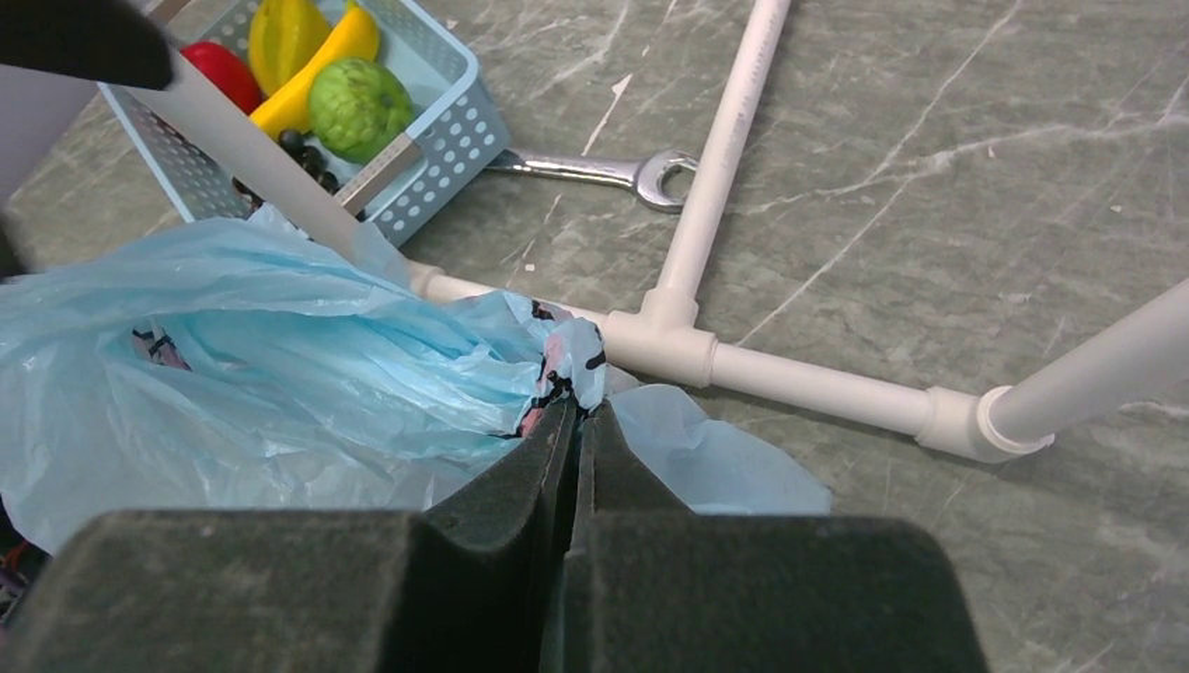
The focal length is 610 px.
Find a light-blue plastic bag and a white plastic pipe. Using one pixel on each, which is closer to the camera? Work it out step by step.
Light-blue plastic bag: pixel (237, 375), depth ≈ 16.9 cm
White plastic pipe: pixel (1129, 363), depth ≈ 20.1 cm
Depths: 16.9 < 20.1
Answer: light-blue plastic bag
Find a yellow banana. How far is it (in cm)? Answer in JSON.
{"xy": [352, 42], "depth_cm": 48.4}
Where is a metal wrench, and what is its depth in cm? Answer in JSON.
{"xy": [641, 175], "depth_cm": 43.0}
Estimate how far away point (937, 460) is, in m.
0.336
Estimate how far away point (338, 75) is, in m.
0.420
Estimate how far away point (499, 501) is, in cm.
8.3
